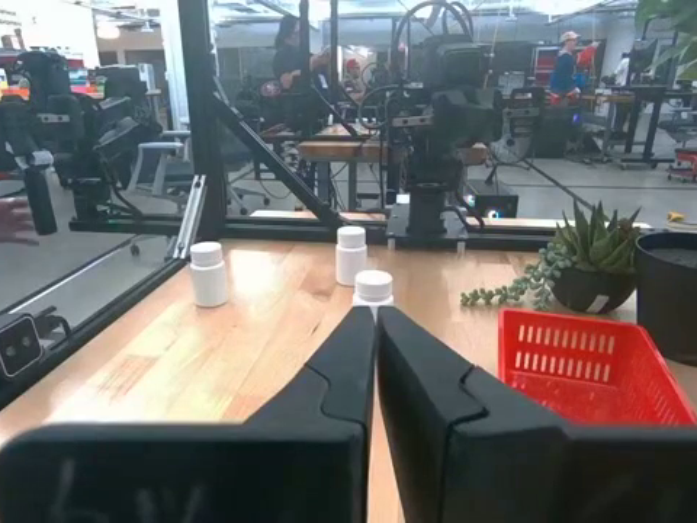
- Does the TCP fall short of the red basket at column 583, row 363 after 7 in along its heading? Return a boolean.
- True
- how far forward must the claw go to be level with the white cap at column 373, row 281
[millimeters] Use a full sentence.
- Moving straight along its axis, the tool tip reaches the level of the white cap at column 373, row 281 after 318 mm.
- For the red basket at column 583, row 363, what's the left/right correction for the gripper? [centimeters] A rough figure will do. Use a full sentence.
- The arm's lateral step to align the jaws with the red basket at column 583, row 363 is 21 cm to the right.
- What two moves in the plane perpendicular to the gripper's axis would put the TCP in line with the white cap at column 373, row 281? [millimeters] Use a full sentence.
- It's 31 mm to the right and 120 mm down in the gripper's frame.
